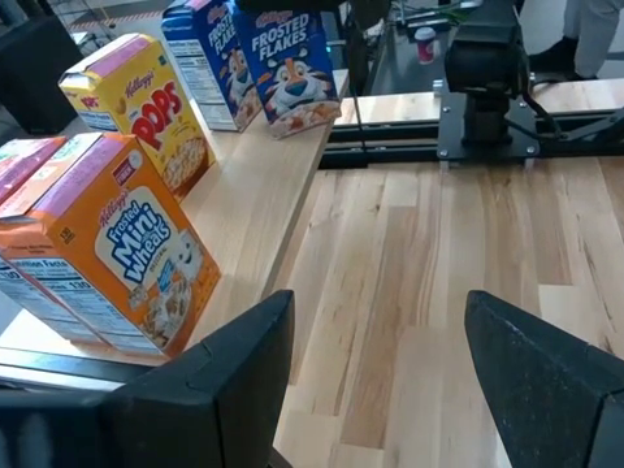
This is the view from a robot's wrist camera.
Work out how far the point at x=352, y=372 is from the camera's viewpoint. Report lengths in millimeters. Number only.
394
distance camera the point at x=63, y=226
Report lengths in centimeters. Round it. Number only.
20
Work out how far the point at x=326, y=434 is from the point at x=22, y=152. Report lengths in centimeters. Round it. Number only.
30
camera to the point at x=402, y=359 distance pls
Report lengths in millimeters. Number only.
389
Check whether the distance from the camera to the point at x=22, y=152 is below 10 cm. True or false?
False
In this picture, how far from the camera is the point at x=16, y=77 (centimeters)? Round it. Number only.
280
